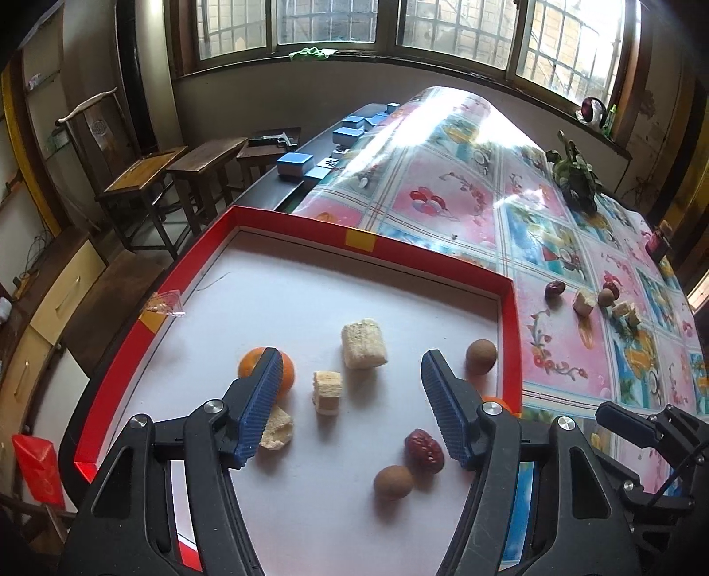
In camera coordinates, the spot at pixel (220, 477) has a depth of 4.9 centimeters.
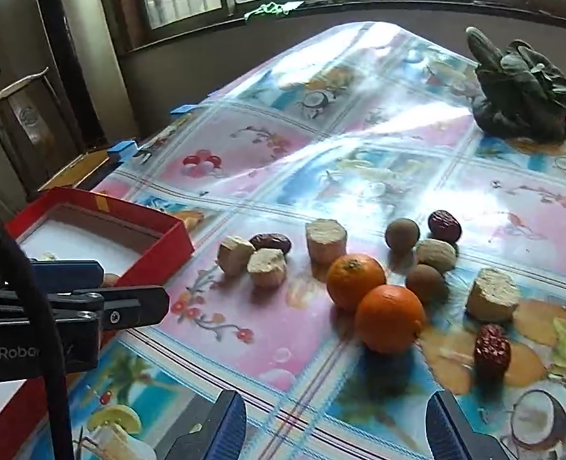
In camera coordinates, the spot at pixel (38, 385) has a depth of 19.7 centimeters.
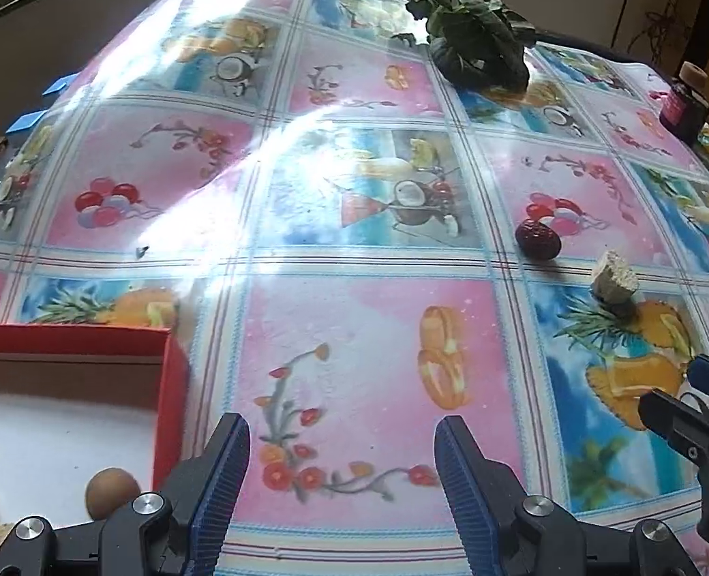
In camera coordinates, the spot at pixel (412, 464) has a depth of 16.2 centimeters.
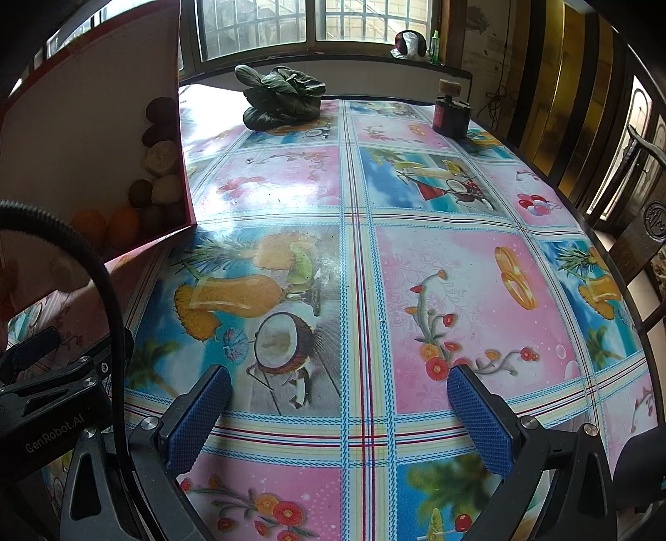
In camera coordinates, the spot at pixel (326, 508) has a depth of 7.9 centimeters.
